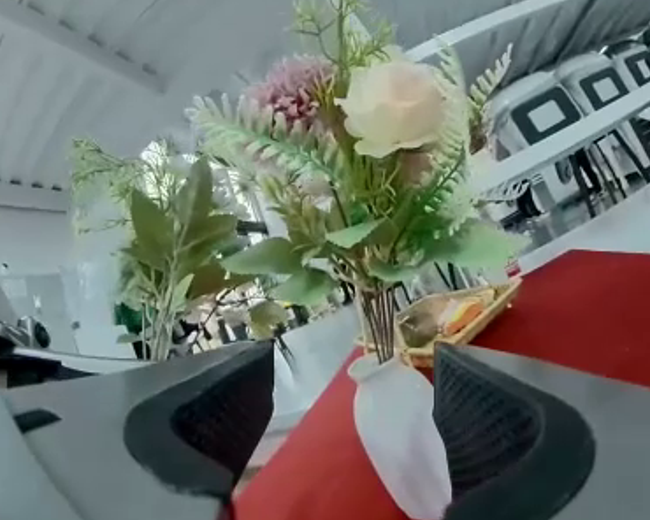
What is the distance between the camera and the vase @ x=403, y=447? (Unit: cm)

Maybe 14.7cm.

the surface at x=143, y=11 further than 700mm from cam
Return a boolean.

True

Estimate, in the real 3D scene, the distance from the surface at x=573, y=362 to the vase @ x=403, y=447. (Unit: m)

That's roughly 0.209m.

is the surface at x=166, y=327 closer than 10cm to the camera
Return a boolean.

False

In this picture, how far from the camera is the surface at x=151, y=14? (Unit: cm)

112.8cm, roughly.

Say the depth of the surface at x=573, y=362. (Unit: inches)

Depth: 7.9in.

